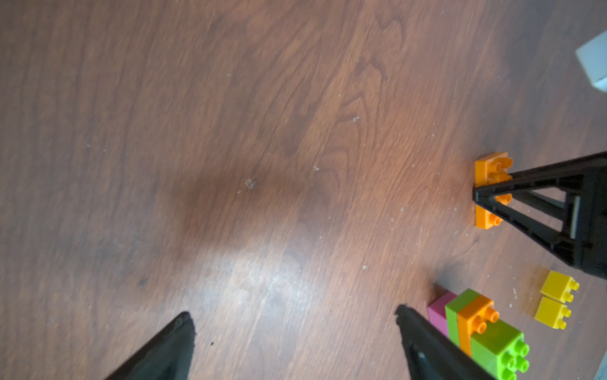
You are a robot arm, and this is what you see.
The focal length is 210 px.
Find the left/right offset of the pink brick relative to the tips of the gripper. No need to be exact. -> Something like 129mm right.
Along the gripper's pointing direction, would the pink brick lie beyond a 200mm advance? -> no
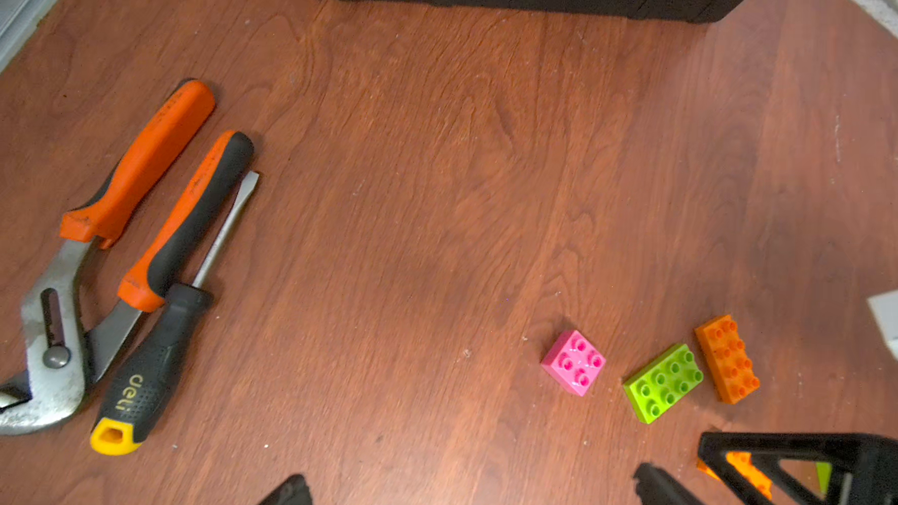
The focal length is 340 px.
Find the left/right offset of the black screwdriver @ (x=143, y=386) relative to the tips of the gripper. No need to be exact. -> Something like 173mm left.
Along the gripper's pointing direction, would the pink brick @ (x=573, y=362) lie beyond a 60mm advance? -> yes
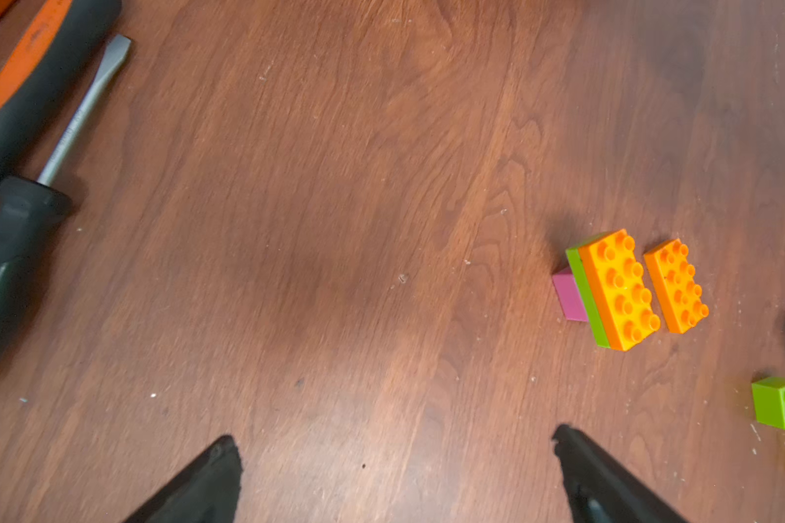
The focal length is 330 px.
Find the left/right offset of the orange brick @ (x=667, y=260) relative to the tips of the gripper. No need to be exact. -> Something like 200mm right.
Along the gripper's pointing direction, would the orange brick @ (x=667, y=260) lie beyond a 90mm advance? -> yes
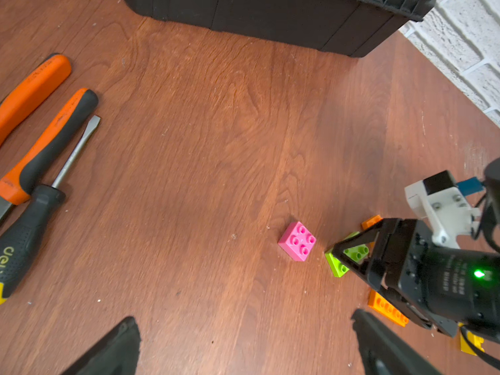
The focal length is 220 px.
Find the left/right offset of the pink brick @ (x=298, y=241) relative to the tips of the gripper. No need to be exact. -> Something like 56mm right.
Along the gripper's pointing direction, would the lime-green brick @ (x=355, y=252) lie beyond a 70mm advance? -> yes
